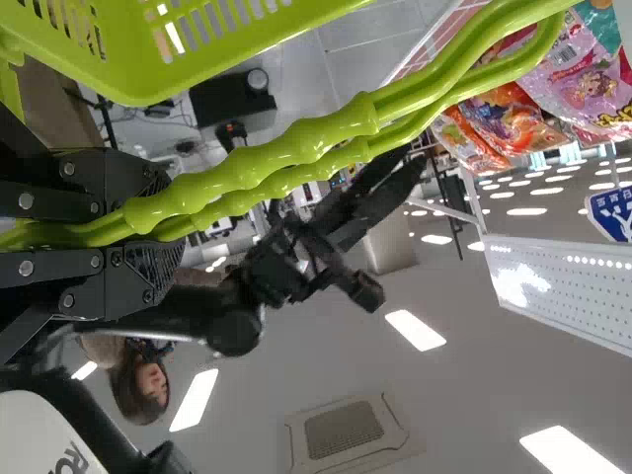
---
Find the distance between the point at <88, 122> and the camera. 1604 mm
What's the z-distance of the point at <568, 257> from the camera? 677 mm
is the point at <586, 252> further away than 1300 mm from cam No
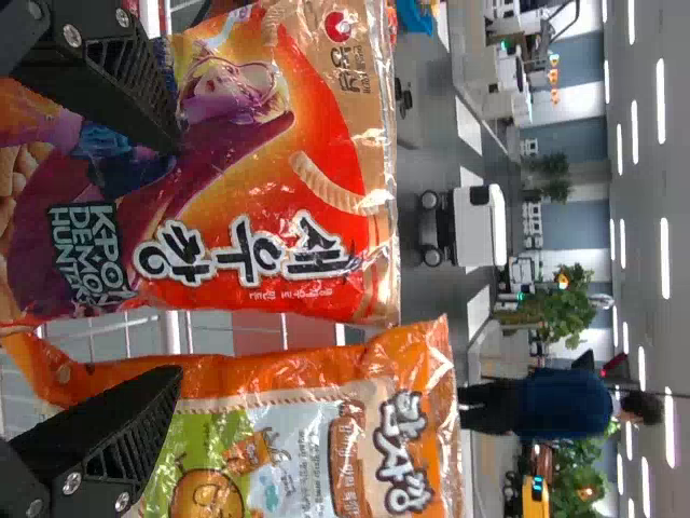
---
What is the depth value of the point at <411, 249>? 3647 mm
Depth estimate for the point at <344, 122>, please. 193 mm
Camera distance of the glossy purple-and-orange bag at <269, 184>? 182 mm
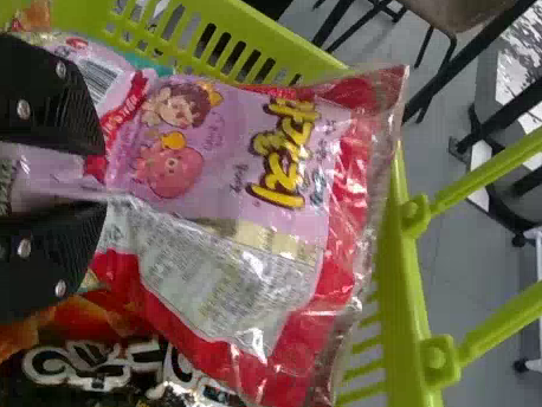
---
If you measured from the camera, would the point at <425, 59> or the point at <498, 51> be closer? The point at <425, 59>
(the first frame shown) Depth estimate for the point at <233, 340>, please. 496 mm
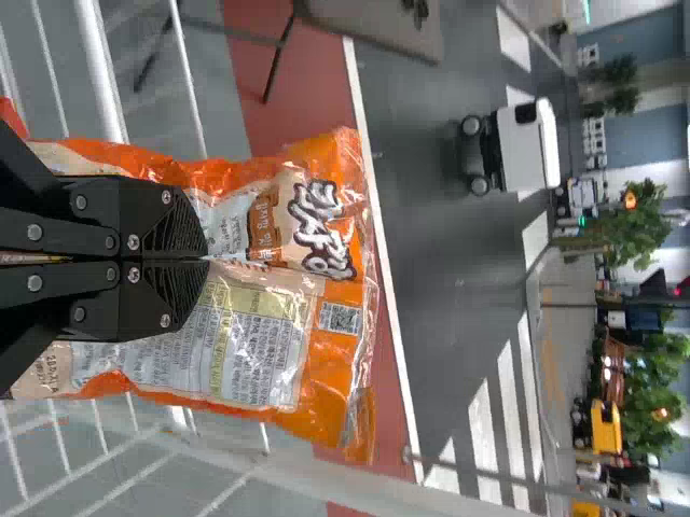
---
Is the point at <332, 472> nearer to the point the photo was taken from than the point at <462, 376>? Yes
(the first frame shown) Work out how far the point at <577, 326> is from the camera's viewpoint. 706 mm
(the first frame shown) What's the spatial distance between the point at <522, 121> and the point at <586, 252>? 240 mm
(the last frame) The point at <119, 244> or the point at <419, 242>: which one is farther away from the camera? The point at <419, 242>
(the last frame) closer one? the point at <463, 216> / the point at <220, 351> The point at <220, 351>
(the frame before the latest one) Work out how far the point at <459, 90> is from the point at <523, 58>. 751 mm
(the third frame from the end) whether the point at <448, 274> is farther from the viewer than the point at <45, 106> Yes
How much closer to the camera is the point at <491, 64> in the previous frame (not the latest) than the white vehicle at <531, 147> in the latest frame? 925 mm
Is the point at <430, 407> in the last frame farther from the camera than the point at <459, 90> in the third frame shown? Yes
